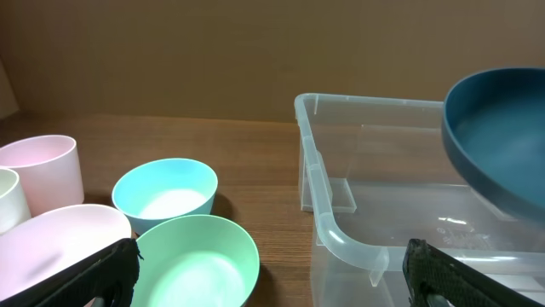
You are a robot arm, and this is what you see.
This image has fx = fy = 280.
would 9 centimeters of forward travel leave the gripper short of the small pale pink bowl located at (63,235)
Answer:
Yes
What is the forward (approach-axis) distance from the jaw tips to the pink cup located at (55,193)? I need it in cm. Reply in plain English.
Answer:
About 18.9 centimeters along the axis.
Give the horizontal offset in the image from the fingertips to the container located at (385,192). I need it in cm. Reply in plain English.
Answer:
Maybe 16.7 centimeters to the right.
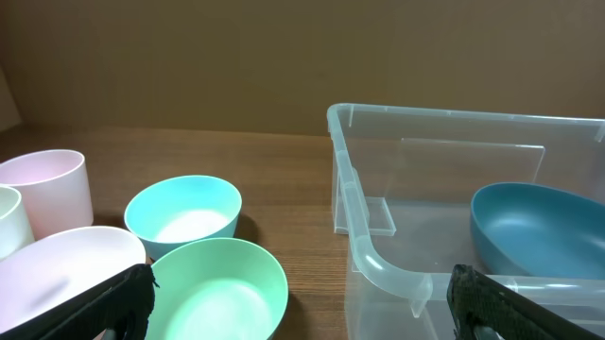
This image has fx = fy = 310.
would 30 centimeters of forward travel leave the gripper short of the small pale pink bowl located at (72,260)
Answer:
No
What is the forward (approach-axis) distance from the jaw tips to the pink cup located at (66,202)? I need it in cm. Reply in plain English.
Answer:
About 19.3 centimeters along the axis.
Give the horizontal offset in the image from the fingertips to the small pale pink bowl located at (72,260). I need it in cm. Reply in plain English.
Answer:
Maybe 21.8 centimeters to the left.
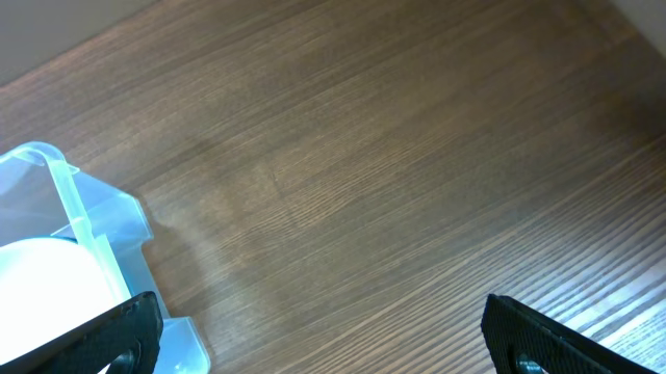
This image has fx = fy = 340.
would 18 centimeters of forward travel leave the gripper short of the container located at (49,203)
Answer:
Yes
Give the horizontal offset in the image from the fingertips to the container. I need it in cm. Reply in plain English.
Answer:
Maybe 29.8 centimeters to the left.
